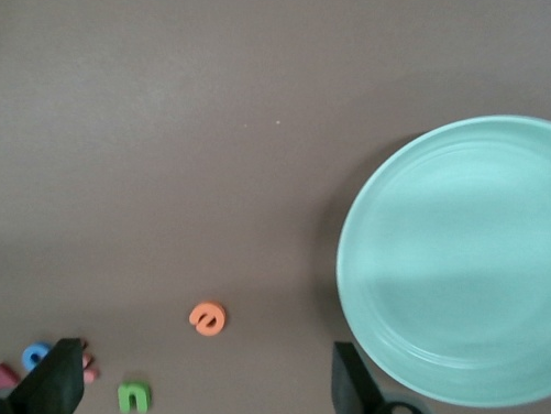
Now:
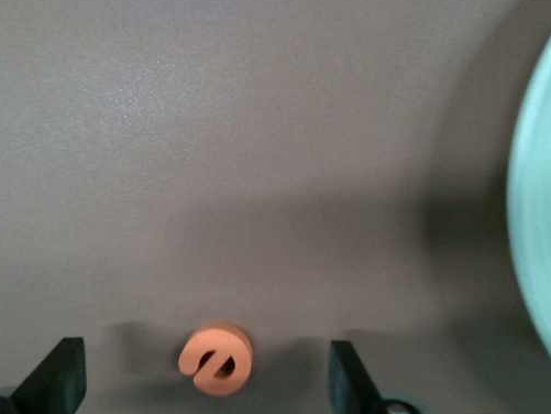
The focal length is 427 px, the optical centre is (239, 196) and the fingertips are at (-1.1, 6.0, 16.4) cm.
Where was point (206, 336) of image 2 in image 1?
[202, 306]
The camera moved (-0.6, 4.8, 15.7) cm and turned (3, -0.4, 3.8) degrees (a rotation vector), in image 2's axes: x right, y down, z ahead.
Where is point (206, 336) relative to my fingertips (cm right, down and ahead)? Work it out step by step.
In image 1: (202, 306)
Lens distortion: small
Corrected for the turn = (202, 306) rotated by (-3, 0.4, -3.8) degrees = (213, 332)
Disparity in x = 213 - 206 = 7 px, too small to triangulate
Depth ≈ 15.9 cm
Right of the camera = (x - centre x) × depth / focal length = (206 - 239) × 15.9 / 427 = -1.2 cm
Down from the camera = (y - centre y) × depth / focal length = (336 - 196) × 15.9 / 427 = 5.2 cm
Offset = (right, down, depth) - fingertips = (-1.2, 5.2, 15.9) - (-1.1, 6.0, 16.4) = (-0.1, -0.8, -0.5) cm
Between the fingers? yes
